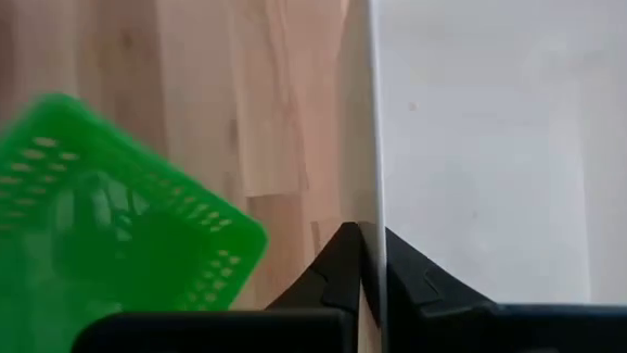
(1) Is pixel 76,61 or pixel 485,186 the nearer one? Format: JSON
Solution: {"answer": "pixel 485,186"}
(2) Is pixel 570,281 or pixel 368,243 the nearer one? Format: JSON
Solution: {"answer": "pixel 368,243"}
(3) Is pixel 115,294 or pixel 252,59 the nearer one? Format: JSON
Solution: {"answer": "pixel 115,294"}
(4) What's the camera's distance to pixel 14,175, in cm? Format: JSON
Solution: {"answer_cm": 19.1}
